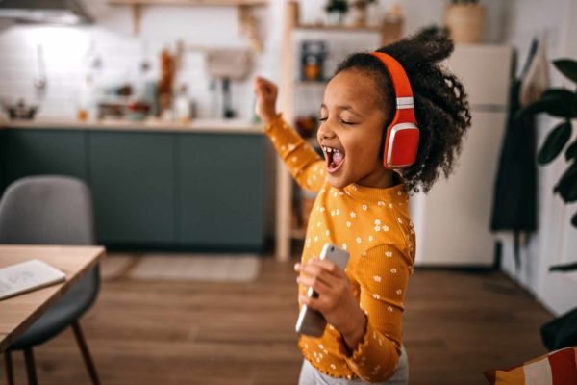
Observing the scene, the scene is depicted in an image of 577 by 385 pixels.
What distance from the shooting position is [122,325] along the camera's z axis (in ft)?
8.39

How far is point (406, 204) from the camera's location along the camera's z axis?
3.16ft

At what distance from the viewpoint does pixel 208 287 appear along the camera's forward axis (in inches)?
122

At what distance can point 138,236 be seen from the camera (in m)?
3.67

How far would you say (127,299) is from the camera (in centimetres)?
288

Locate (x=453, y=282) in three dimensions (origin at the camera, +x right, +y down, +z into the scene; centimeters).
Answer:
(105, 57, 327)

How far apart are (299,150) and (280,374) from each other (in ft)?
3.99

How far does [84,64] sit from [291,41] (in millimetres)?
1777

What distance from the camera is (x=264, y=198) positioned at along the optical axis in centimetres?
376

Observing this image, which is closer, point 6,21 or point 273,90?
point 273,90

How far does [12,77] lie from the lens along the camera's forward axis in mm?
4109

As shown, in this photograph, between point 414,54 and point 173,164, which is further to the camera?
point 173,164

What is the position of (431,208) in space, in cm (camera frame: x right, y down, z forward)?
(94, 10, 337)

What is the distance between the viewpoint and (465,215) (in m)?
3.39

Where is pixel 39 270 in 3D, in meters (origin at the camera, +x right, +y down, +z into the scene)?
(-0.60, 0.19, 1.23)

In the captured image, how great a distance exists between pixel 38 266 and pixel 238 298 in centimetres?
175

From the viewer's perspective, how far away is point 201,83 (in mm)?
4109

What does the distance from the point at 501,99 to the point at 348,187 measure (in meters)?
2.69

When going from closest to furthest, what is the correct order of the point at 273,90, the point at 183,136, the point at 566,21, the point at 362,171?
1. the point at 362,171
2. the point at 273,90
3. the point at 566,21
4. the point at 183,136

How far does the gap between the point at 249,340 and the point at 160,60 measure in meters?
2.53

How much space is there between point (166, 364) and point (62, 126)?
2.07m

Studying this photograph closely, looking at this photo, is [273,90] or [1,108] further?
[1,108]

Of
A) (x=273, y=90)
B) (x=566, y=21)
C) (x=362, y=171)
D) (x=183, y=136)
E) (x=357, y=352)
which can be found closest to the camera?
(x=357, y=352)
